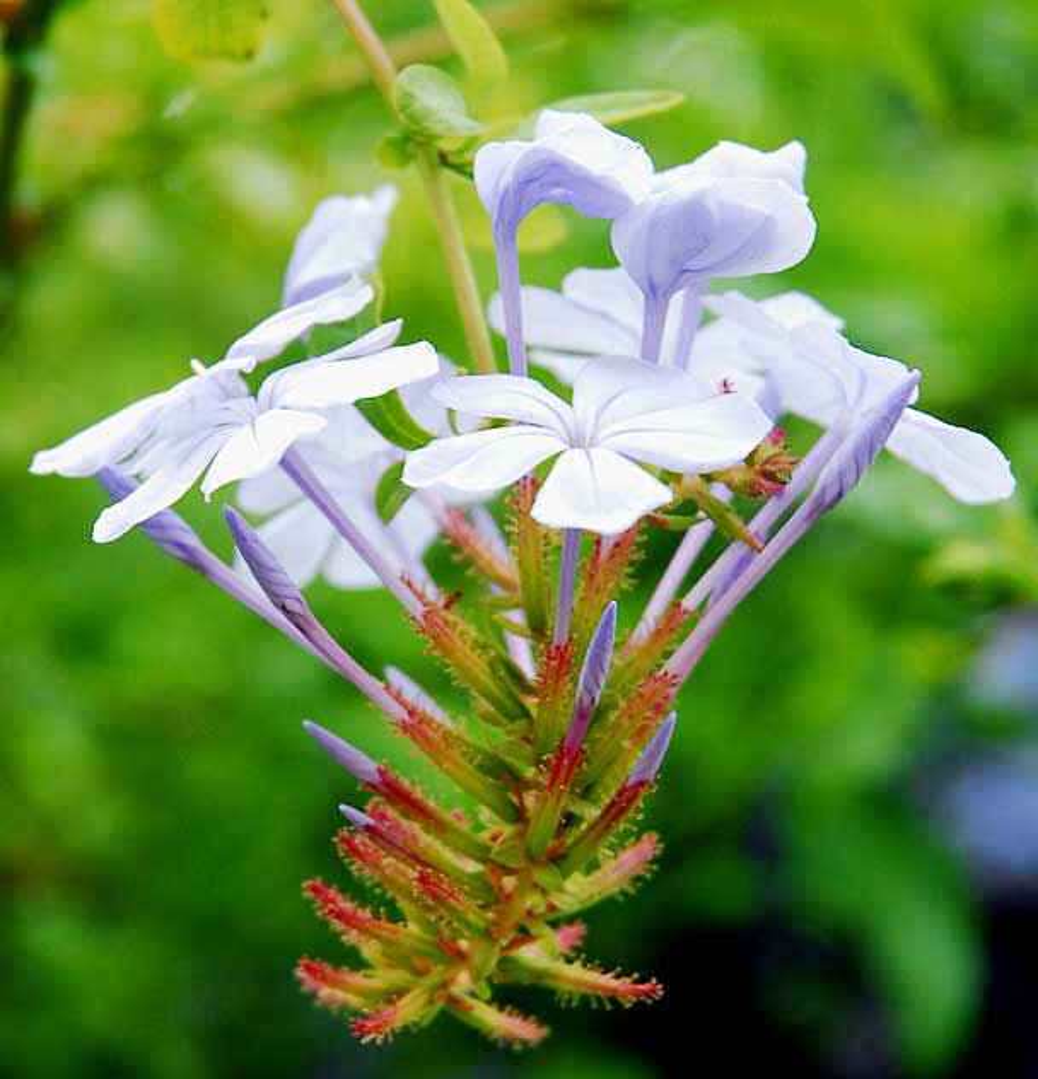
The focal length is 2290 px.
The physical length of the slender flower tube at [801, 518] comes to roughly 0.027 meters.
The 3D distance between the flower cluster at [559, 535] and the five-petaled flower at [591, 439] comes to 0.022 meters.
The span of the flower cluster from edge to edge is 0.066 meters.
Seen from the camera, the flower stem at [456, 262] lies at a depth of 0.166 meters.
